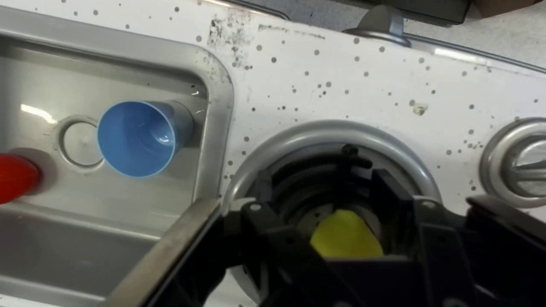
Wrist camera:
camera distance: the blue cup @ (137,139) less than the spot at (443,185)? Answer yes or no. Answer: no
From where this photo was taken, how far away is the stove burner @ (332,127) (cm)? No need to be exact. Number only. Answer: 17
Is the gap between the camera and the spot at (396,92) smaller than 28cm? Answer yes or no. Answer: yes
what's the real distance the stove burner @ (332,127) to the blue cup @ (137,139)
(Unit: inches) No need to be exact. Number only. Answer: 5
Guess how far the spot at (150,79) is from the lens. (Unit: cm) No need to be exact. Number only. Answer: 24
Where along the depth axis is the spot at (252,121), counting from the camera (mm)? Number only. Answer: 182
